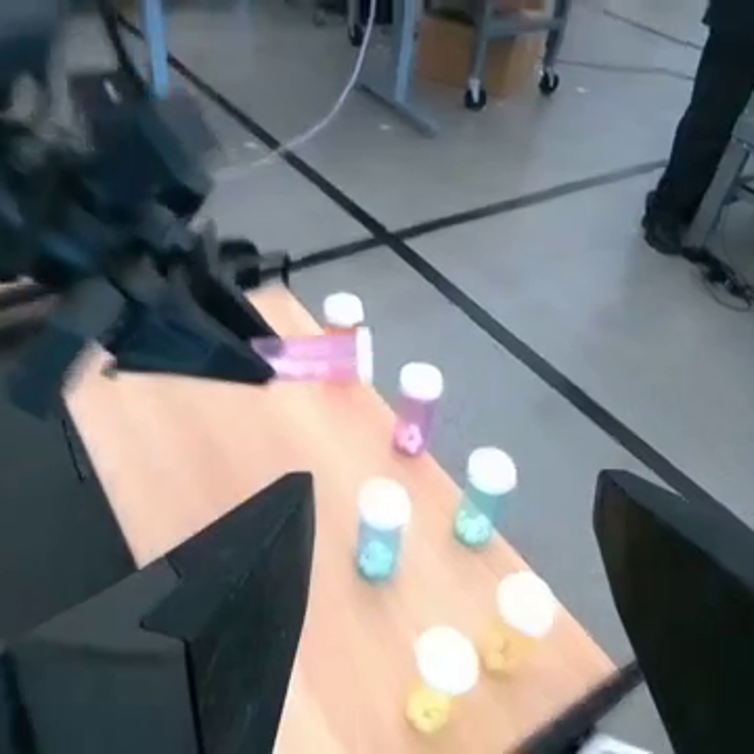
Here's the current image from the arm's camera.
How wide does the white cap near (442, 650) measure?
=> 2.7 centimetres
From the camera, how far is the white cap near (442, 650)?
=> 30.2 centimetres
